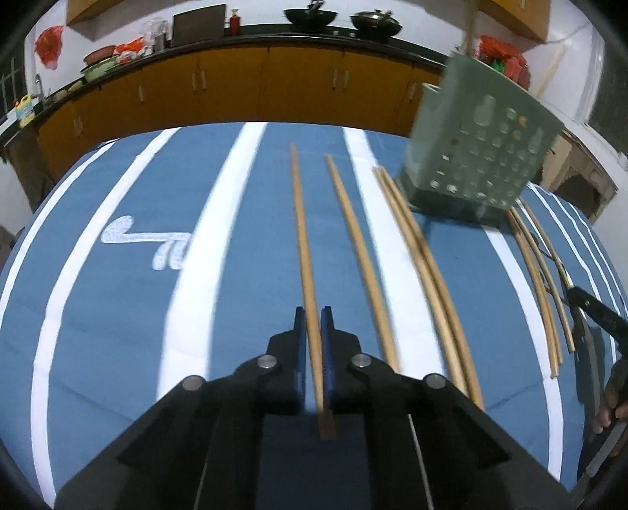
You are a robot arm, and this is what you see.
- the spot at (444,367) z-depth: 5in.
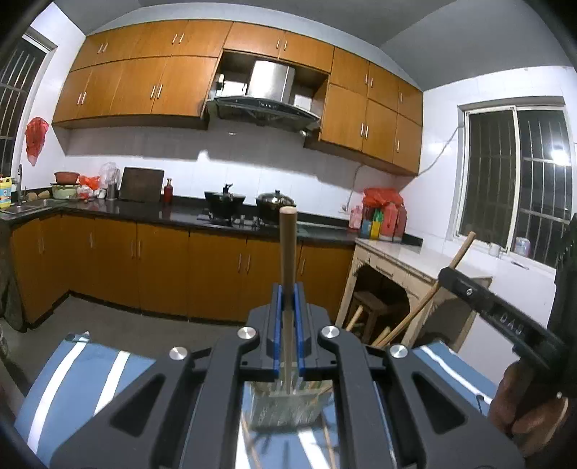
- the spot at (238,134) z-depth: 71in.
